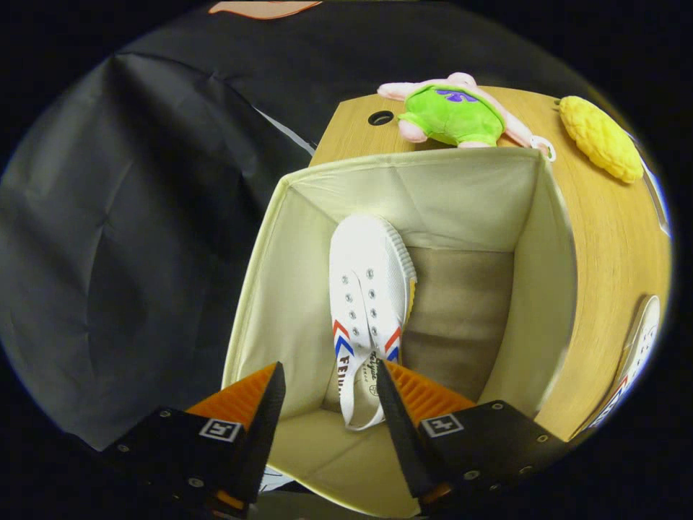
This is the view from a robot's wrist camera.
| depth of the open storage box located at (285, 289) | 20.8 centimeters |
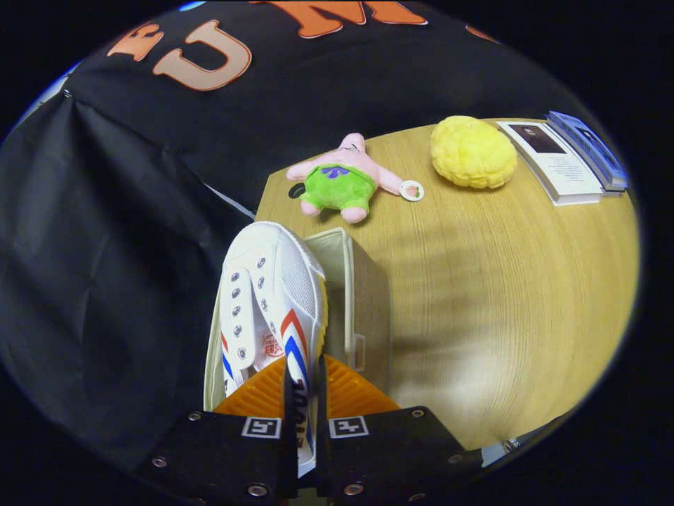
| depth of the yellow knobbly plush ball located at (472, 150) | 30.0 centimeters |
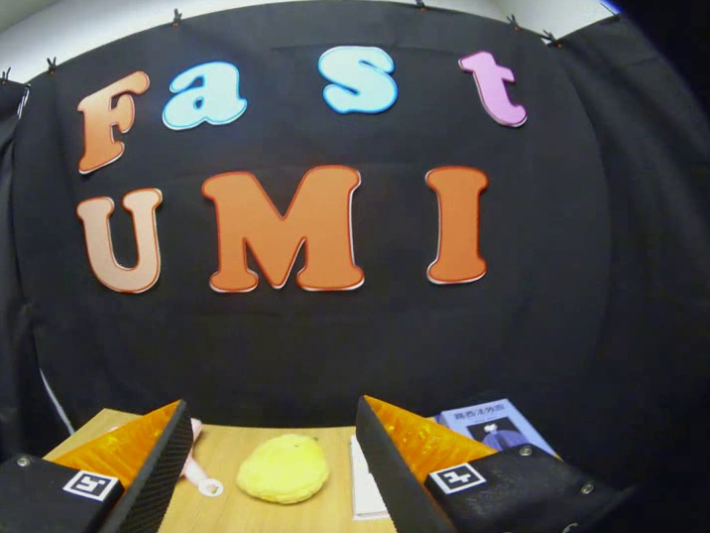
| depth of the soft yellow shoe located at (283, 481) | 43.9 centimeters |
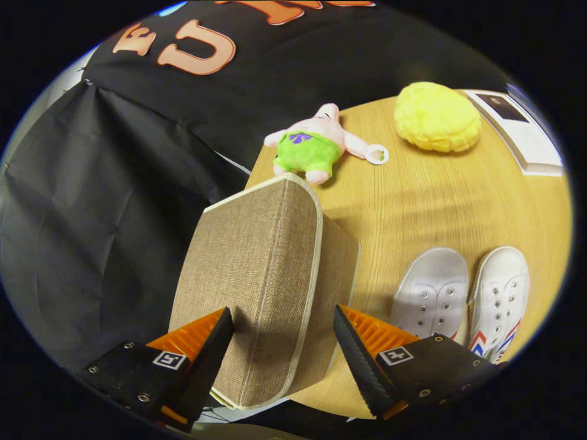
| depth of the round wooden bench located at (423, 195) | 29.4 centimeters |
